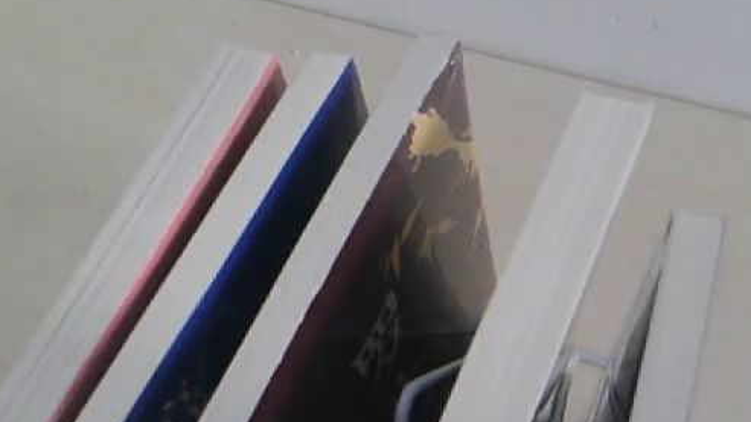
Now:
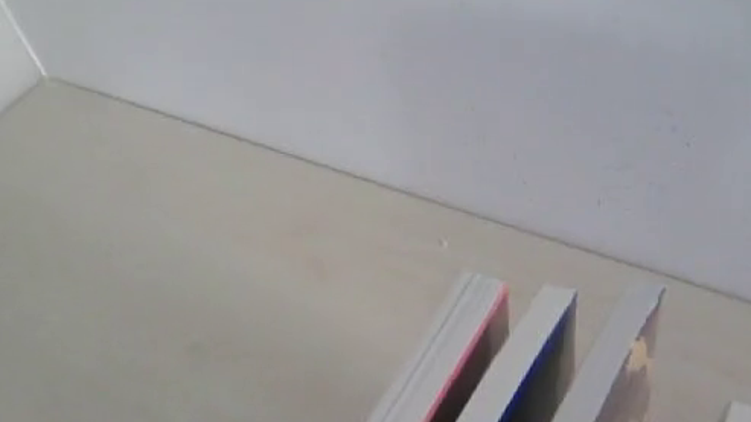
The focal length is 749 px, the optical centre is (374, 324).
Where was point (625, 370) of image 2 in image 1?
[407, 152]
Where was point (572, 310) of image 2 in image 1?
[351, 84]
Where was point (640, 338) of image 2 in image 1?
[429, 111]
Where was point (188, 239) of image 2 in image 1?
[8, 69]
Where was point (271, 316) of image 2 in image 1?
[109, 150]
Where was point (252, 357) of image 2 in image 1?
[89, 199]
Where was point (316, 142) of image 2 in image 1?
out of view
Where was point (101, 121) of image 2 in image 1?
out of view
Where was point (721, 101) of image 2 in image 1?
out of view
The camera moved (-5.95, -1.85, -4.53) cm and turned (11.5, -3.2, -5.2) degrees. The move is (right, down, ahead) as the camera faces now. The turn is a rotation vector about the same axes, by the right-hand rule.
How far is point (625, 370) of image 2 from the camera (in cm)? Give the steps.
Match in image 1: (407, 152)
Lens distortion: small
Without the rotation = (407, 152) rotated by (-11.5, 3.2, 5.2) degrees = (456, 310)
Shift in x = 456 - 625 = -169 px
Pixels from centre = 456 - 374 = 82 px
Depth = (focal length * move right - pixels from centre * move ahead) / shift = (749 * (-5.95) - 82 * (-4.53)) / (-169) = (-4456.55 - (-371.46)) / (-169) = -4085.09 / (-169) = 24.2 cm
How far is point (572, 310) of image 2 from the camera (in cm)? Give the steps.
Match in image 1: (351, 84)
Lens distortion: small
Without the rotation = (351, 84) rotated by (-11.5, 3.2, 5.2) degrees = (407, 242)
Shift in x = 407 - 572 = -165 px
Pixels from centre = 407 - 374 = 33 px
Depth = (focal length * move right - pixels from centre * move ahead) / shift = (749 * (-5.95) - 33 * (-4.53)) / (-165) = (-4456.55 - (-149.49)) / (-165) = -4307.06 / (-165) = 26.1 cm
